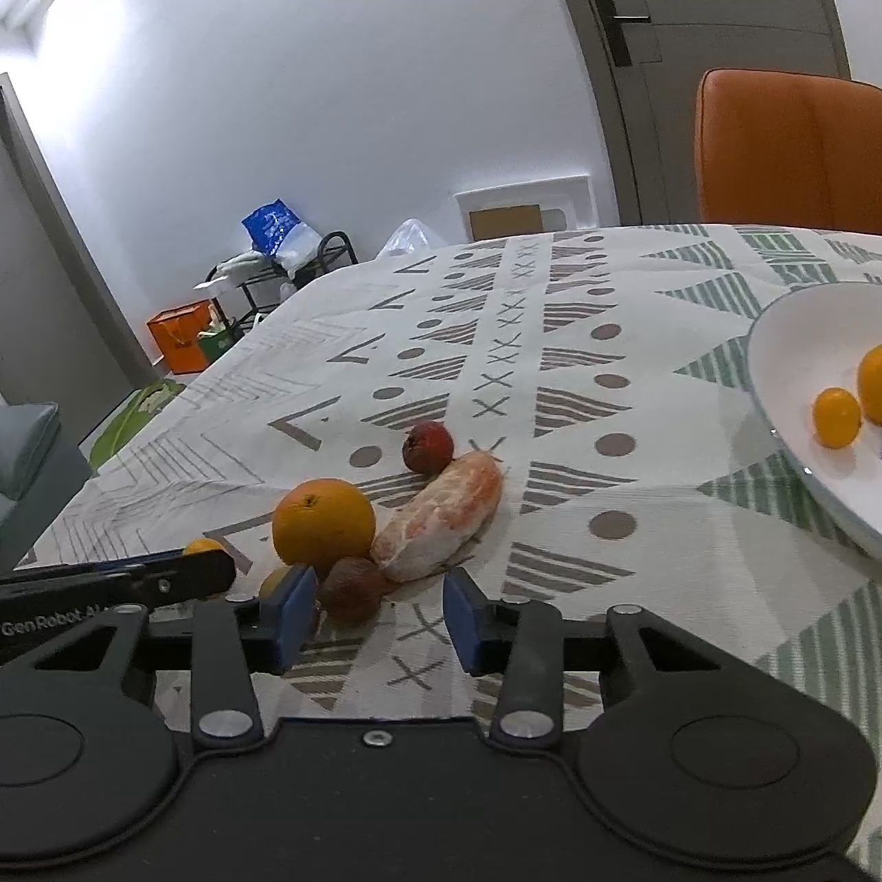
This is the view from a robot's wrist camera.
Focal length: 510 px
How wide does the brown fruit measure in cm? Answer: 2 centimetres
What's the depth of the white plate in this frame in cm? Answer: 17 centimetres
